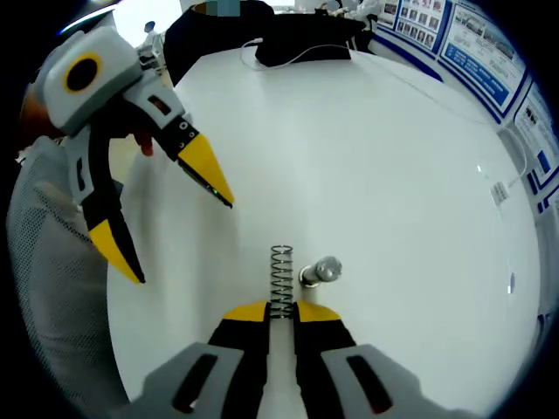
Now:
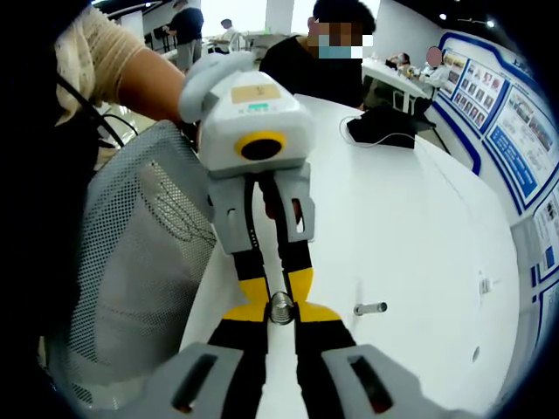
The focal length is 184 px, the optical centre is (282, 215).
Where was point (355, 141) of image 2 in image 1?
[267, 67]
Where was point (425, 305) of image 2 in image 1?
[433, 235]
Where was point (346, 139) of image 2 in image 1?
[254, 68]
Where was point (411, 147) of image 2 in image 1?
[347, 57]
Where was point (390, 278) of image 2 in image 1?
[357, 206]
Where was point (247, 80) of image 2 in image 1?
moved
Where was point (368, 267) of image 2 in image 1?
[308, 200]
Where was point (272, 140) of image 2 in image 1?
moved
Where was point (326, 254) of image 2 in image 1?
hidden
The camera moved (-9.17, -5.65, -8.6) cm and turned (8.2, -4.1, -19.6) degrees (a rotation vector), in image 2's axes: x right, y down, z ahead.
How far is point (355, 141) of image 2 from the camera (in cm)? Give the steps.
Match in image 1: (267, 67)
Lens distortion: too large to triangulate
Estimated depth ≈ 39.5 cm
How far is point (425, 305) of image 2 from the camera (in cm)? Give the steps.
Match in image 1: (433, 235)
Lens distortion: too large to triangulate
Estimated depth ≈ 20.8 cm
